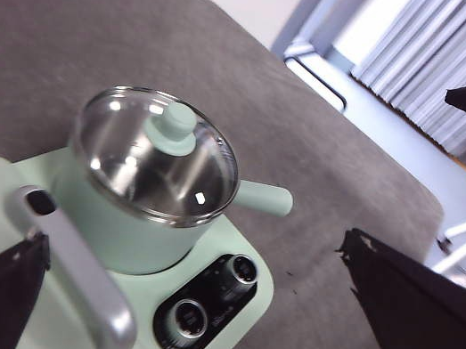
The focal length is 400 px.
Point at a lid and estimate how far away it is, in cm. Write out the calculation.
Position in the image: (148, 150)
Opposite edges: (82, 112), (231, 200)
Size in the image = √((231 - 82)² + (200 - 112)²) = 173 px
Real size ≈ 15.1 cm
Distance = focal length × real size / size in the image = 400 × 15.1 / 173 = 34.9 cm
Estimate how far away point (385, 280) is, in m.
0.097
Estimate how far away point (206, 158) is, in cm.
37.9
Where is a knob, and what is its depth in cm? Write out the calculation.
Position in the image: (187, 321)
Opposite edges: (170, 337), (202, 306)
Size in the image = √((202 - 170)² + (337 - 306)²) = 45 px
Real size ≈ 3.6 cm
Distance = focal length × real size / size in the image = 400 × 3.6 / 45 = 32.0 cm
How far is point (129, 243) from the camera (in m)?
0.332
